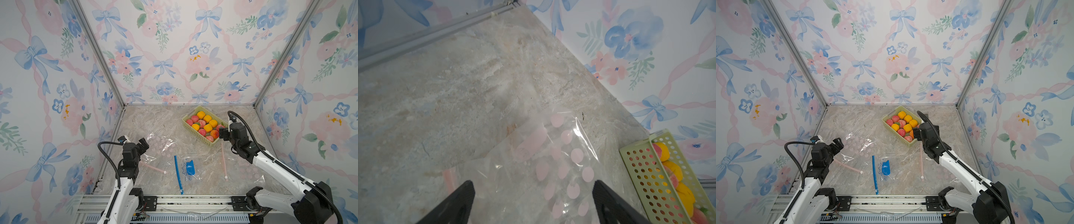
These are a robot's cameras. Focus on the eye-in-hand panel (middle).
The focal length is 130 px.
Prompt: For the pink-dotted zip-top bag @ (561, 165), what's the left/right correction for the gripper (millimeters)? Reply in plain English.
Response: The side offset from the fingertips to the pink-dotted zip-top bag @ (561, 165) works out to 54 mm right.

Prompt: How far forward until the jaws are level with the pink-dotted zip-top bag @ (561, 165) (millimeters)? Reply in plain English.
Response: In the gripper's forward direction, the gap from the tips to the pink-dotted zip-top bag @ (561, 165) measures 117 mm.

